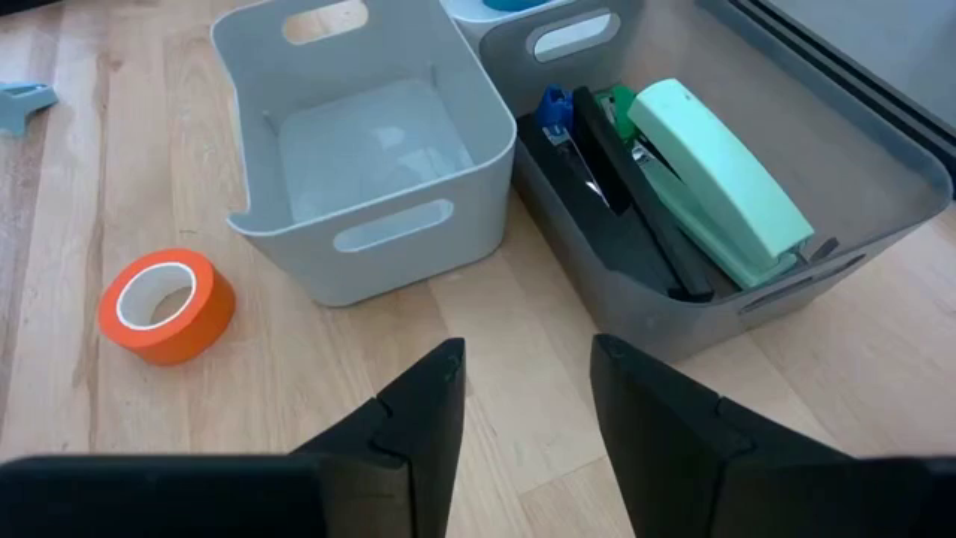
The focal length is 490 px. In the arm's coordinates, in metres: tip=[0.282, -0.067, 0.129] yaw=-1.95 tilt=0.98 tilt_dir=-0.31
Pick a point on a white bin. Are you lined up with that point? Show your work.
White bin: pixel (377, 121)
Where the gripper would land if it went straight down: (534, 484)
Error right in the picture ≈ -0.099 m
Error up in the picture ≈ 0.246 m
Picture right, in the arm's axes = (cos(yaw), sin(yaw)) = (cos(-1.95), sin(-1.95)) = (-0.370, -0.929)
Picture up, in the arm's axes = (-sin(yaw), cos(yaw)) = (0.929, -0.370)
Move = error right · picture right + error up · picture up = -0.099 · (-0.370, -0.929) + 0.246 · (0.929, -0.370) = (0.265, 0.001) m
Target = tip + move = (0.282, -0.067) + (0.265, 0.001) = (0.547, -0.066) m
Length of the move = √(0.265² + 0.001²) = 0.265 m
Lined up (within 0.02 m)? 0.265 ≥ 0.02, so no
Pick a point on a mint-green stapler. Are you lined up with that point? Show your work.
Mint-green stapler: pixel (738, 215)
Where the gripper would land if it went straight down: (534, 484)
Error right in the picture ≈ 0.107 m
Error up in the picture ≈ 0.112 m
Picture right, in the arm's axes = (cos(yaw), sin(yaw)) = (cos(-1.95), sin(-1.95)) = (-0.370, -0.929)
Picture up, in the arm's axes = (-sin(yaw), cos(yaw)) = (0.929, -0.370)
Move = error right · picture right + error up · picture up = 0.107 · (-0.370, -0.929) + 0.112 · (0.929, -0.370) = (0.064, -0.141) m
Target = tip + move = (0.282, -0.067) + (0.064, -0.141) = (0.346, -0.208) m
Length of the move = √(0.064² + (-0.141)²) = 0.155 m
Lined up (within 0.02 m)? 0.155 ≥ 0.02, so no
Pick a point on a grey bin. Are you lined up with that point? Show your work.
Grey bin: pixel (868, 186)
Where the gripper would land if it went straight down: (534, 484)
Error right in the picture ≈ 0.169 m
Error up in the picture ≈ 0.120 m
Picture right, in the arm's axes = (cos(yaw), sin(yaw)) = (cos(-1.95), sin(-1.95)) = (-0.370, -0.929)
Picture up, in the arm's axes = (-sin(yaw), cos(yaw)) = (0.929, -0.370)
Move = error right · picture right + error up · picture up = 0.169 · (-0.370, -0.929) + 0.120 · (0.929, -0.370) = (0.049, -0.201) m
Target = tip + move = (0.282, -0.067) + (0.049, -0.201) = (0.331, -0.268) m
Length of the move = √(0.049² + (-0.201)²) = 0.207 m
Lined up (within 0.02 m)? 0.207 ≥ 0.02, so no
